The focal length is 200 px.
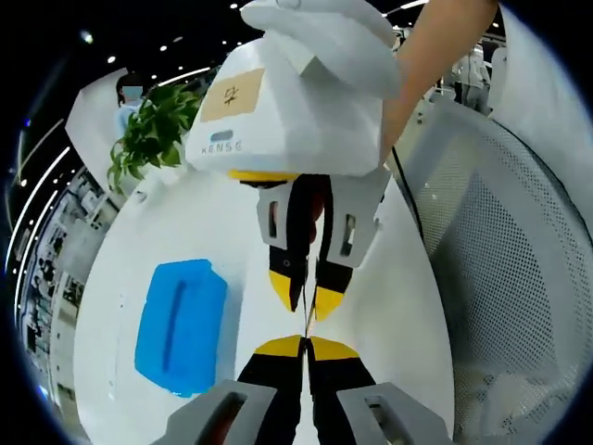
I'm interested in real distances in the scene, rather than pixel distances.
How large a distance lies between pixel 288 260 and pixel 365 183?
0.08 meters

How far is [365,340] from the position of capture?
17.5cm

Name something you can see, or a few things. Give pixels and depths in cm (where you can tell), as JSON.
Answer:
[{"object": "blue container", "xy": [181, 324], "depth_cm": 22.6}, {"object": "mesh chair", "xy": [500, 260]}]

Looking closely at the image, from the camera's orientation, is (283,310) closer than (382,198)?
No

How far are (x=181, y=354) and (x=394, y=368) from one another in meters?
0.27

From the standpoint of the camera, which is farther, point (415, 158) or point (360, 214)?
point (415, 158)

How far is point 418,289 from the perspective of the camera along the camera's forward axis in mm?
189

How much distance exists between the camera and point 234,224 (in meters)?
0.32

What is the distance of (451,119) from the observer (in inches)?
6.53

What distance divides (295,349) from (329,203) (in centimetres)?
8.4

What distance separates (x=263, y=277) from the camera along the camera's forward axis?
246 millimetres

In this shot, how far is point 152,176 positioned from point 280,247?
101.8cm

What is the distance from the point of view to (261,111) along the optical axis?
4.0 cm

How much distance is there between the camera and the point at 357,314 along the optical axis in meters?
0.19

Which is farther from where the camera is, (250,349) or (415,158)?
(415,158)

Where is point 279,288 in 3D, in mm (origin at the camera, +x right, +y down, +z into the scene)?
(-24, 40, 159)

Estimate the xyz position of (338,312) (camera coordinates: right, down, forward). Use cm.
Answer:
(3.3, 7.7, 19.9)

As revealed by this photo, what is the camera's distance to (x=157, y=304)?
22.0 centimetres
